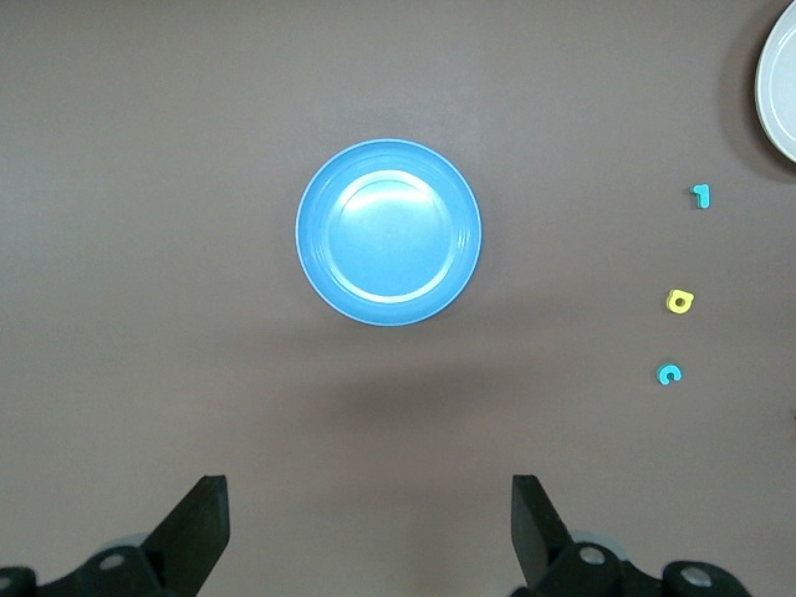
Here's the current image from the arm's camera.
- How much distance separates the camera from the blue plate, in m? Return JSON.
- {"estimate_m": 0.530}
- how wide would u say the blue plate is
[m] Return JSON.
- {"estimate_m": 0.197}
